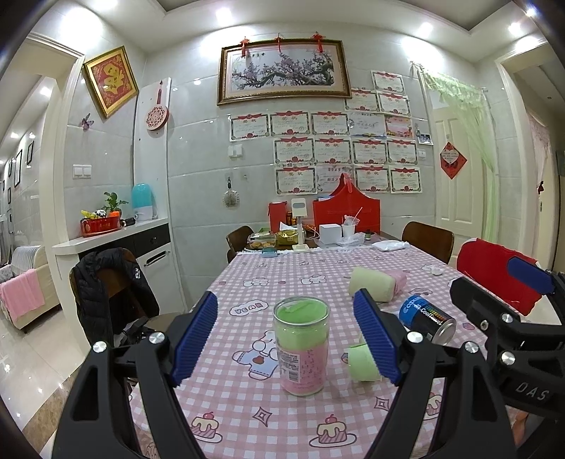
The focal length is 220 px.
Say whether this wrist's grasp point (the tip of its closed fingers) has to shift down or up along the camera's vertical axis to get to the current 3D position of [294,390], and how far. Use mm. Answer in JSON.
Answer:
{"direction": "down", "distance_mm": 177}

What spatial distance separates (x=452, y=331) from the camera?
0.265 meters

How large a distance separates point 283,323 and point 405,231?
121.6cm

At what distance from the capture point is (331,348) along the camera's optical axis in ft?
1.144

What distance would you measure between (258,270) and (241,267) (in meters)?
0.080

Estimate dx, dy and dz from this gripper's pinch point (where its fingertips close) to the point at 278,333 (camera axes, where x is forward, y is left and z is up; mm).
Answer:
(107, 6, -79)

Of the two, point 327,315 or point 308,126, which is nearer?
point 327,315

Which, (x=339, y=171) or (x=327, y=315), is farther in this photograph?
(x=339, y=171)

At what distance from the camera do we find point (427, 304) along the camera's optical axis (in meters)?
0.326

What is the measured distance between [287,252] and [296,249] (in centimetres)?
5.5

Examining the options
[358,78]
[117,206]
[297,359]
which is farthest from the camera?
[358,78]

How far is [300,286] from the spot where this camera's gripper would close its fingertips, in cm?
50.6

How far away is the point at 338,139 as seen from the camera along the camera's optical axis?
1.382 meters

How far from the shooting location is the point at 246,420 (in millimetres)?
202

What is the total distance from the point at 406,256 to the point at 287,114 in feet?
3.923

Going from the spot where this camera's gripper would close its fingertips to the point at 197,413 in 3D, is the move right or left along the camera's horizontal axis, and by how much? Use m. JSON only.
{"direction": "left", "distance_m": 0.117}

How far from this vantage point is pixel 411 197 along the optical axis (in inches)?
56.51

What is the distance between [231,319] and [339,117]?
145.3cm

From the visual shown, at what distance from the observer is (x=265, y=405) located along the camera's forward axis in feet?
0.753

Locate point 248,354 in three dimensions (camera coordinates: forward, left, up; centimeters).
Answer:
(34.2, 6.3, -21.0)

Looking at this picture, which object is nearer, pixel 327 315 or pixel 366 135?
pixel 327 315

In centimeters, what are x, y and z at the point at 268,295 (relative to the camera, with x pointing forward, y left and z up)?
(57.7, 4.3, -16.1)

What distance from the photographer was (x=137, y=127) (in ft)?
4.444

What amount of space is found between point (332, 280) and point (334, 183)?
37.93 inches

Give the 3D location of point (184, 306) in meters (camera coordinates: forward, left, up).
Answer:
(1.619, 0.831, -0.590)

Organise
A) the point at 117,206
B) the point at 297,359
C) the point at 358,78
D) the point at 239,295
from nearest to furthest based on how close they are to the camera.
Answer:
1. the point at 297,359
2. the point at 239,295
3. the point at 117,206
4. the point at 358,78

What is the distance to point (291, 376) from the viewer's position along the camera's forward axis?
0.238 metres
